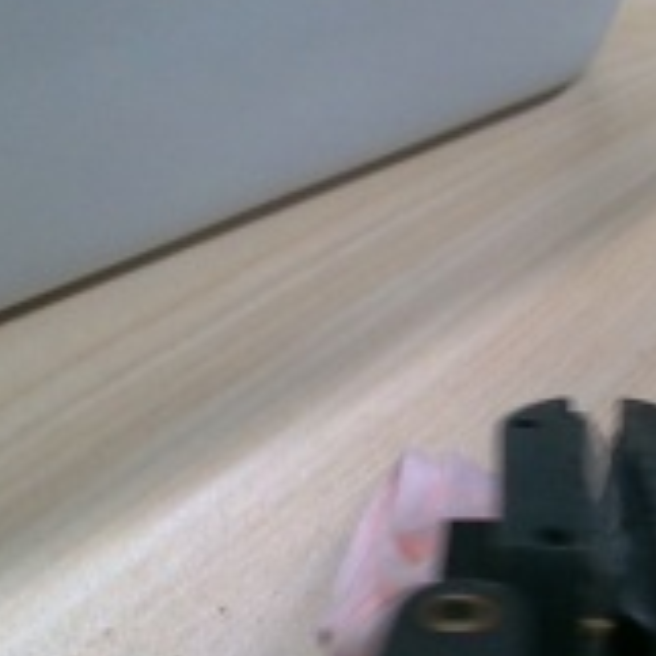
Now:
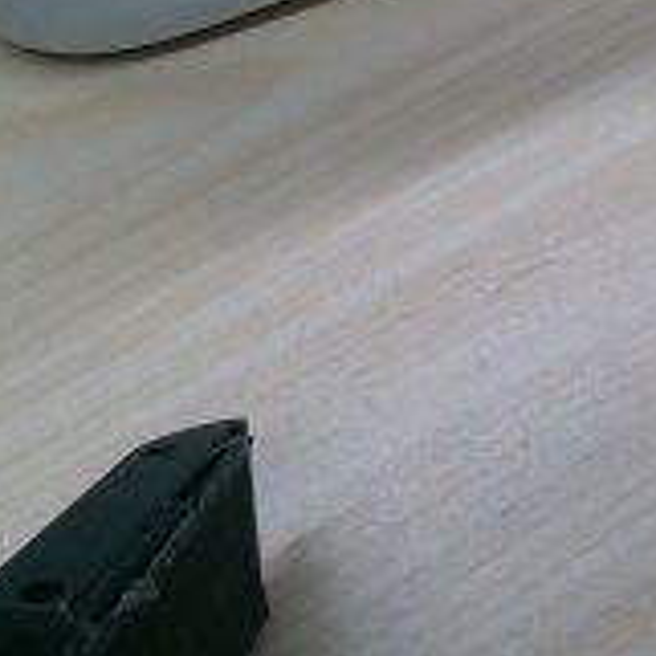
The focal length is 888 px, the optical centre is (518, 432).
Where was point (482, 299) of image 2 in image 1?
out of view
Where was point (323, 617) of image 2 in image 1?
out of view
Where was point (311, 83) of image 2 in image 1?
out of view
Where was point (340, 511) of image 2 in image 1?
out of view
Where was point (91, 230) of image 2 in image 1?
out of view
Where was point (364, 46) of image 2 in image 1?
out of view
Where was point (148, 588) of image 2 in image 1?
on the gripper
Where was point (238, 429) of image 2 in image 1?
on the gripper
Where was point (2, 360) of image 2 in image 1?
out of view
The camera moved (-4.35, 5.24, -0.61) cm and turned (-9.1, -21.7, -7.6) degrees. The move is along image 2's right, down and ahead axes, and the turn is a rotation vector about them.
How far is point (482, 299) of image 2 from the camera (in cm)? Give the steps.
Same point in image 1: out of view, so can't triangulate
Depth by eye ≈ 12.4 cm
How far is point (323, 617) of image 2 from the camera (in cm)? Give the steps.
Same point in image 1: out of view, so can't triangulate
Depth by eye ≈ 10.3 cm
